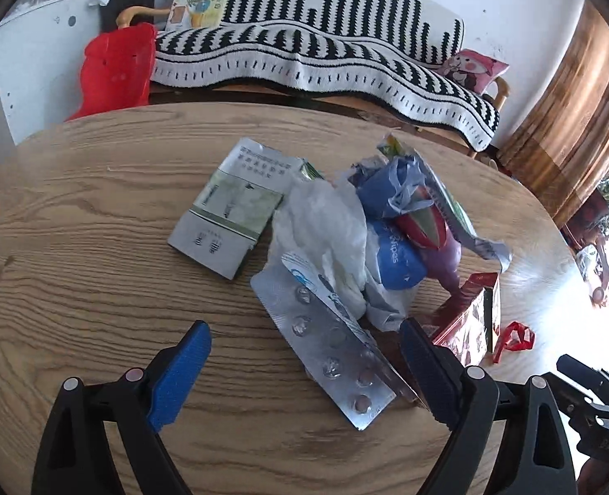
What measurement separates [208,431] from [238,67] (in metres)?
0.923

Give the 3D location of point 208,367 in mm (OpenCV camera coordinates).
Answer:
(-55, 68, 126)

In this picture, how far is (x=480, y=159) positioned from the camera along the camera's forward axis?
1.530 meters

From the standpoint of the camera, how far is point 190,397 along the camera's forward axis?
114mm

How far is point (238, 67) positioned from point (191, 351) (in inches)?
35.09

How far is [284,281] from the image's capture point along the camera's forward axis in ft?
0.426

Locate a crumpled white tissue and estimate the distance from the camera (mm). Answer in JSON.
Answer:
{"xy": [326, 233], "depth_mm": 130}

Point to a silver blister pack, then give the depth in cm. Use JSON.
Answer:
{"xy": [335, 353], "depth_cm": 12.4}

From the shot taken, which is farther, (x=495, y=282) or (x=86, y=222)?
(x=86, y=222)

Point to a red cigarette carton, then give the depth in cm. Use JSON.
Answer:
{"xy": [473, 320], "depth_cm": 12.5}

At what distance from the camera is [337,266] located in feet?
0.424

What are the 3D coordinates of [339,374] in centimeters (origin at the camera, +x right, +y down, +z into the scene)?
(1.9, 6.7, 12.2)

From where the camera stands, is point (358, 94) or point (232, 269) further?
point (358, 94)

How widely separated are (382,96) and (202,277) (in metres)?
0.885

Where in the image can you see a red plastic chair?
(116, 72)

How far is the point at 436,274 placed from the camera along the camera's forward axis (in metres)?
0.153

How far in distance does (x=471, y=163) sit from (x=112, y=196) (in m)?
0.520

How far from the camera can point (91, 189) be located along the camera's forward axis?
0.181 meters

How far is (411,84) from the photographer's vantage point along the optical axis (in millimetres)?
714

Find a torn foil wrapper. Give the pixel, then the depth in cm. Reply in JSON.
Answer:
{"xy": [446, 200], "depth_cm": 12.7}

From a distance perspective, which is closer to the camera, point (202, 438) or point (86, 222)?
point (202, 438)

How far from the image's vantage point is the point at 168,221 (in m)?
0.178

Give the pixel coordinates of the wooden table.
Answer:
(74,249)
